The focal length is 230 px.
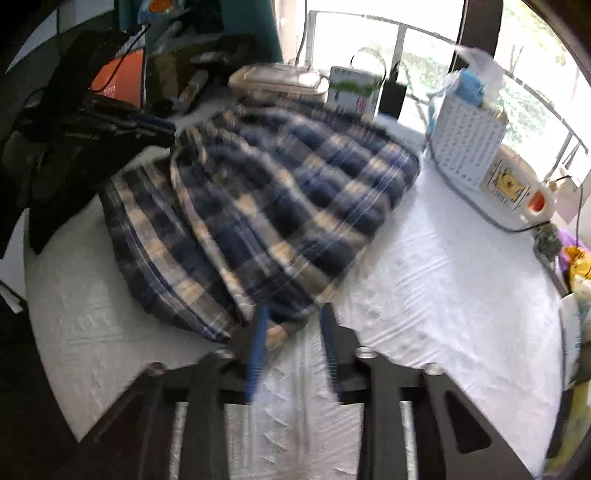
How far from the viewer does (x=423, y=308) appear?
0.143m

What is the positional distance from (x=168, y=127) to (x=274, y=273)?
0.211 m

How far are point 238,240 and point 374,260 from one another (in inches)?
3.97

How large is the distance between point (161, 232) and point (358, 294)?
0.157 metres

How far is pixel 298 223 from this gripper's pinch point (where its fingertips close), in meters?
0.063

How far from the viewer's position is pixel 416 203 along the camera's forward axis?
8.16 inches

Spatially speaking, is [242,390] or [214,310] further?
[214,310]

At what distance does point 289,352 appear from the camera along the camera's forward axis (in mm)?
124

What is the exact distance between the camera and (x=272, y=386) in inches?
4.40

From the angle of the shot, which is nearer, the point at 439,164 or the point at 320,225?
the point at 320,225

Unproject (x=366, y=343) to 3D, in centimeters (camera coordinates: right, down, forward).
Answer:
(4.6, 5.7, 12.9)

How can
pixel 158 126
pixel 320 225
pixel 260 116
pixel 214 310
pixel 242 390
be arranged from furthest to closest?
1. pixel 260 116
2. pixel 158 126
3. pixel 320 225
4. pixel 214 310
5. pixel 242 390

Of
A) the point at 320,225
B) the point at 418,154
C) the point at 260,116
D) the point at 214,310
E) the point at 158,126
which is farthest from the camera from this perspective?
the point at 418,154

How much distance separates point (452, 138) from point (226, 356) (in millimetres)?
322

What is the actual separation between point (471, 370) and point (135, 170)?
36.4cm

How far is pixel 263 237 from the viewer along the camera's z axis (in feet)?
0.503

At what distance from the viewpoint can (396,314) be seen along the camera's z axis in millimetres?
140

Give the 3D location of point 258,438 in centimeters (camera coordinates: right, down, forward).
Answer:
(-1.9, 10.1, 9.1)

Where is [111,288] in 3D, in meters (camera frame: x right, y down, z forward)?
(-0.144, 0.029, 0.135)

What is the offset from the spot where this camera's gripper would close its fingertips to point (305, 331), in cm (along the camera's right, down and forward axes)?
(0.6, 1.2, 0.3)

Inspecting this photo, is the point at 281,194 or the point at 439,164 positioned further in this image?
the point at 439,164

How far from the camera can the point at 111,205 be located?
16.2 cm

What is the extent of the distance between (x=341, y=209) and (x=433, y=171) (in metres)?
0.188

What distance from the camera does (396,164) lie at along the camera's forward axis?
19.8 centimetres

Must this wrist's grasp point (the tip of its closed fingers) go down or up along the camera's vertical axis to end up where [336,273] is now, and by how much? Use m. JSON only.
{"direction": "up", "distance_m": 0.023}

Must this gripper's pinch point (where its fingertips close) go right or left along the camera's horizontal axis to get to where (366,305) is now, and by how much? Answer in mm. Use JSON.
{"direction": "right", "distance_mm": 48}

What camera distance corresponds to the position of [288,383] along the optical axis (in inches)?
4.46
